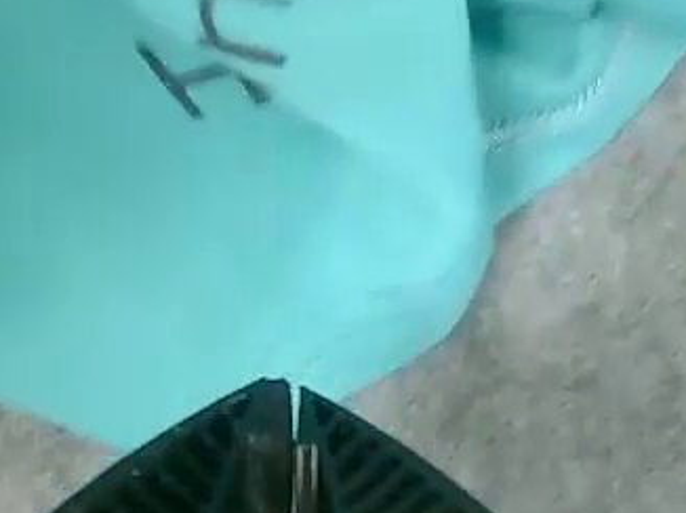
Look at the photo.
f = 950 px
Relative to the camera, the surface at x=99, y=402 sits at a depth of 191 mm.
Measured from the camera, the surface at x=285, y=154 is 182 mm away.
Seen from the camera, the surface at x=546, y=322 lies at a depth of 200 mm.
